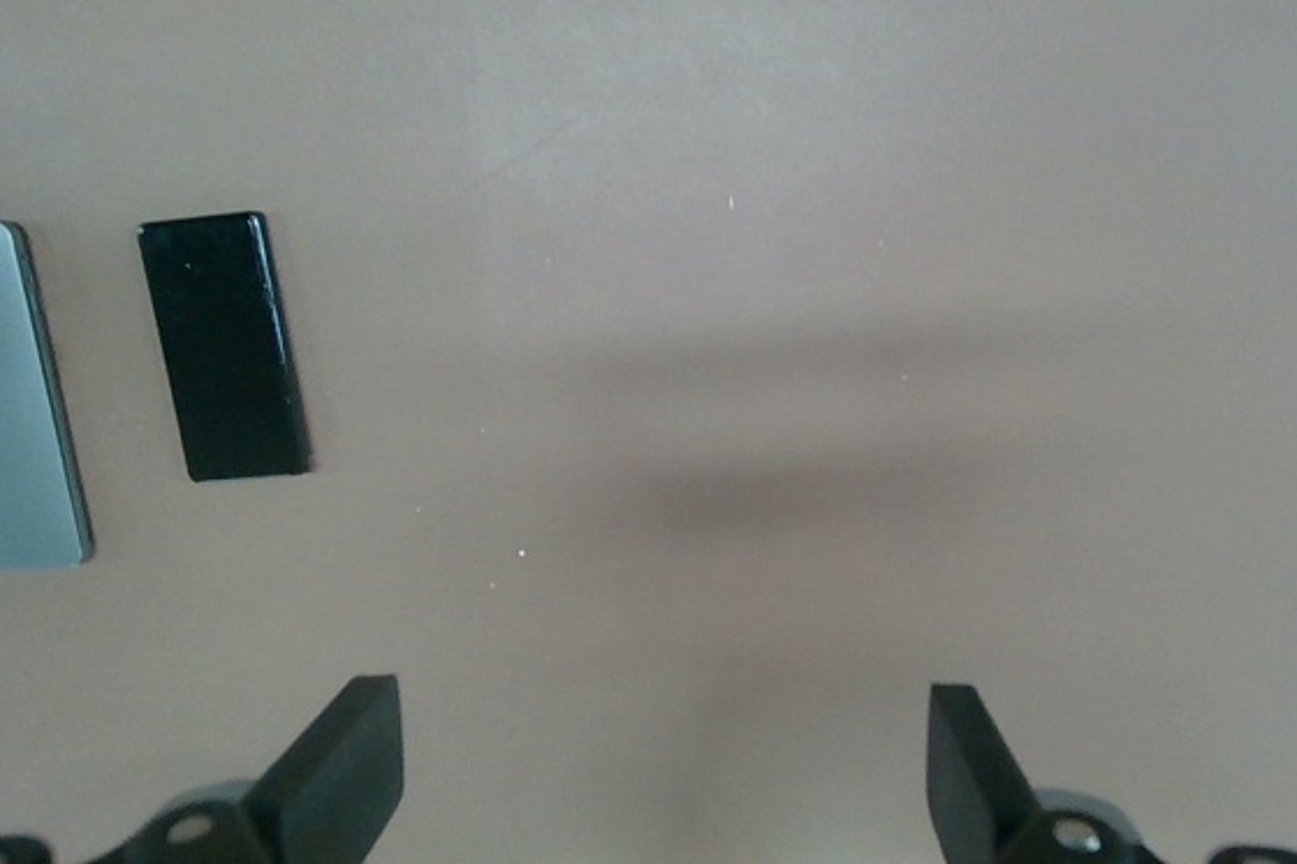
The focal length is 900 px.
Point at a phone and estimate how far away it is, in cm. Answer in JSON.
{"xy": [209, 267], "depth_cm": 51.7}
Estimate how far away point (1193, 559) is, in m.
0.559
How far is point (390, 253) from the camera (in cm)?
52.3
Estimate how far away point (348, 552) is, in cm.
55.9
